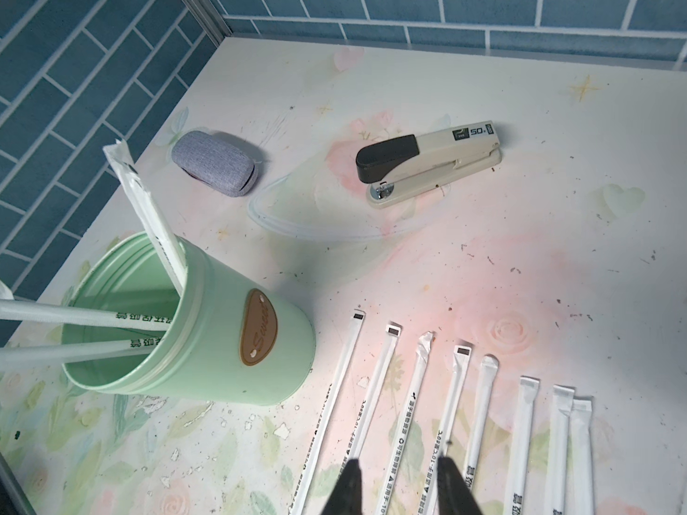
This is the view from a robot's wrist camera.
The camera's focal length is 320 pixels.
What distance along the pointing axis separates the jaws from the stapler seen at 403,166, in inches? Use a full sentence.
Along where the gripper points, the separation between its tips and the stapler seen at 403,166 is 11.2 inches.
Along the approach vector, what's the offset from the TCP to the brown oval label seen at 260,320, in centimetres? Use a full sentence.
Only counting the approach direction, the brown oval label seen at 260,320 is forward of the fingertip plane by 15.5 centimetres.
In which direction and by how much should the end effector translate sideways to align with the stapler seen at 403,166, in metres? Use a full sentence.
The sideways correction needed to align the end effector with the stapler seen at 403,166 is 0.011 metres to the right.
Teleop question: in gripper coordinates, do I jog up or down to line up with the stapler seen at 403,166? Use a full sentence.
To aim directly at the stapler seen at 403,166, the end effector must shift, in its own frame, up.
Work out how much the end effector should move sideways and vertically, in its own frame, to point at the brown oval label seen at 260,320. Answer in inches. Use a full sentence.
Aligning the claw with the brown oval label seen at 260,320 in the gripper frame takes 4.2 inches to the left and 1.8 inches down.
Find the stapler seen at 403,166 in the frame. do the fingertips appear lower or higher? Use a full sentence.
In the frame, the fingertips appear lower than the stapler seen at 403,166.
